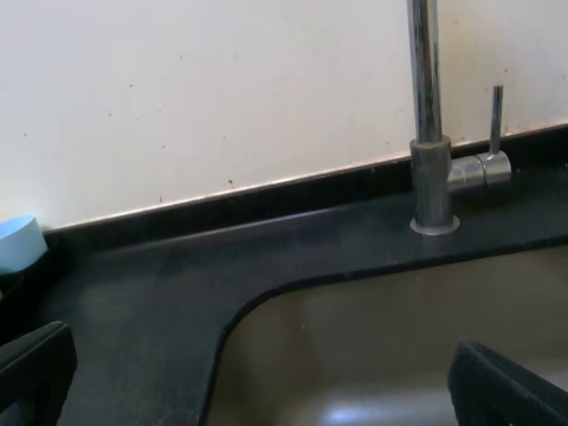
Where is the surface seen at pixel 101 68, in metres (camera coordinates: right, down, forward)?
(-0.212, -0.168, 0.436)

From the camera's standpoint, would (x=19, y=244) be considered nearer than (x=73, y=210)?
Yes

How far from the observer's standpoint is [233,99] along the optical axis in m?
0.452

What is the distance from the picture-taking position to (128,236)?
51.2cm

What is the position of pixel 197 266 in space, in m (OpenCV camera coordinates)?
(-0.100, 0.061, 0.437)

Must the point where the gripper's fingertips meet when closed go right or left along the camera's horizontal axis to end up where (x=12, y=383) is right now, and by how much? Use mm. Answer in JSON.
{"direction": "left", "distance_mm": 47}

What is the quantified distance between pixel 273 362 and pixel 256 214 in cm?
18.7

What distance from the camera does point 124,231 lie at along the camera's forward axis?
509 millimetres

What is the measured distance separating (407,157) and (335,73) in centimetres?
13.1

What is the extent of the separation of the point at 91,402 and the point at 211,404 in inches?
4.08

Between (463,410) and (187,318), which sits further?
(187,318)

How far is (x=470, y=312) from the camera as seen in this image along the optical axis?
0.384 metres

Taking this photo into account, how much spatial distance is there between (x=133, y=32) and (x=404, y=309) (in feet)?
1.351

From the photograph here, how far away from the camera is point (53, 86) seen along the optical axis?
44.5cm

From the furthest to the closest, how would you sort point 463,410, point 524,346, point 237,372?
point 524,346, point 237,372, point 463,410

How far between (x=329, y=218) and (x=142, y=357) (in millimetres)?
255

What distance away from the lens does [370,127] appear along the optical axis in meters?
0.464

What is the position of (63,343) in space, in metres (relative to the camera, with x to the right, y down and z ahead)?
(-0.053, 0.031, 0.089)

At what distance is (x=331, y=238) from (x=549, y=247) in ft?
0.651

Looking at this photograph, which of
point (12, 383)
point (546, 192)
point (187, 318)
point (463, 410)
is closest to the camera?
point (12, 383)

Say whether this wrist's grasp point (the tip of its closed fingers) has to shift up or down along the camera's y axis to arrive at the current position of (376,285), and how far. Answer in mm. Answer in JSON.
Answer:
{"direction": "down", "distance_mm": 34}

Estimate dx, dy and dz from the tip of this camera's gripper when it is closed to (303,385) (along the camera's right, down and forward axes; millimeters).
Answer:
(25, 147, 312)

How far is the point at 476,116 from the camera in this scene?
1.537ft

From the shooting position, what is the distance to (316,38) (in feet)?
1.393

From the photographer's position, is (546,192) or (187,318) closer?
(187,318)

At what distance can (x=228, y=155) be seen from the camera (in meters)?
0.479

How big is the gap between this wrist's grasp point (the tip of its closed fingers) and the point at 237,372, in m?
0.258
